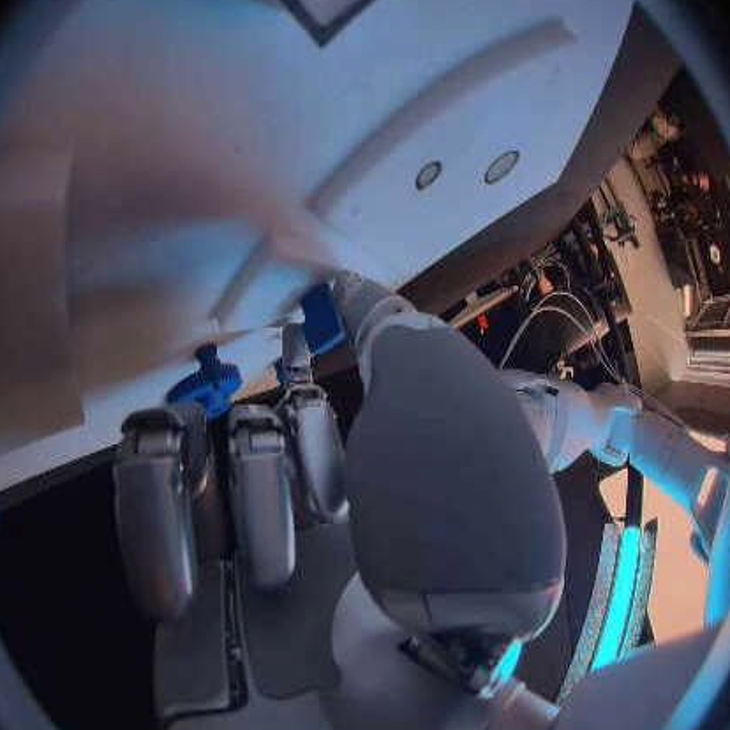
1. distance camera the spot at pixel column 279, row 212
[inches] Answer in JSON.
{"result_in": 2.9}
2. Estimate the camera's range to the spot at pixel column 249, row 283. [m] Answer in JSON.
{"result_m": 0.090}
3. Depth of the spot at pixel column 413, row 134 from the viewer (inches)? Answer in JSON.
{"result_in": 2.5}
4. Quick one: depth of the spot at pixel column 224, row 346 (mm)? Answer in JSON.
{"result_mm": 136}
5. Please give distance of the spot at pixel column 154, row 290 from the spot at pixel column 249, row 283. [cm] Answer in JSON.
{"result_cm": 3.8}
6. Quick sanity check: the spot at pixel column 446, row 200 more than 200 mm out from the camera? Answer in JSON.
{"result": false}
